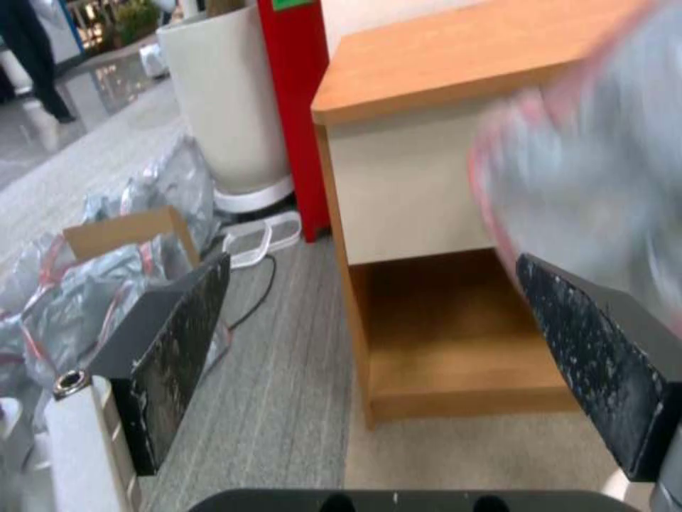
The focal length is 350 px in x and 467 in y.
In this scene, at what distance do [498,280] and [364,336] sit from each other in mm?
306

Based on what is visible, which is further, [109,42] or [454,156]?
[109,42]

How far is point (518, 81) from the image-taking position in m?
0.33

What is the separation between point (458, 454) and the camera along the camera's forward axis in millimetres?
556

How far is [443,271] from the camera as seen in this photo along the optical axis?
2.431 ft

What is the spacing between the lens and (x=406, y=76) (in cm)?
38.0

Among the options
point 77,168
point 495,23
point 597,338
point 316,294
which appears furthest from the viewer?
point 77,168

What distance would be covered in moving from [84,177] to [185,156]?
1.34m

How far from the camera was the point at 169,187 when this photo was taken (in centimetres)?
102.0

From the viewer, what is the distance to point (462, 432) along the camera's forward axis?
57.9 cm

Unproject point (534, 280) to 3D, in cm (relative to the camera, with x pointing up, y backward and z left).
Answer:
(-0.6, -11.3, -6.3)

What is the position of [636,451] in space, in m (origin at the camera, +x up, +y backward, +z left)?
(-0.032, -0.075, -0.065)

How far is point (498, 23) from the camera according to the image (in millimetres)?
458

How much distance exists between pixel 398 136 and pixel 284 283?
61.8 cm

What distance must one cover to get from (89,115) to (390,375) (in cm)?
351.5

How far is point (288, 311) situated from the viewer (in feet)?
2.83

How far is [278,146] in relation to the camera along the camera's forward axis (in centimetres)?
107.5

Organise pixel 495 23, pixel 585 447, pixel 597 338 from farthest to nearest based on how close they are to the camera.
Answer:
pixel 585 447 → pixel 495 23 → pixel 597 338

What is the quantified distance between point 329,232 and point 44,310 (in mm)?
678

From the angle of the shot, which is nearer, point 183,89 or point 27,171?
point 183,89

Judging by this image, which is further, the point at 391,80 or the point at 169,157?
the point at 169,157

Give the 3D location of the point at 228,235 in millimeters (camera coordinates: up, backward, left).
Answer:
(52, -1126, 365)

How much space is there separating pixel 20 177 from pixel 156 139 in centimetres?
91.3
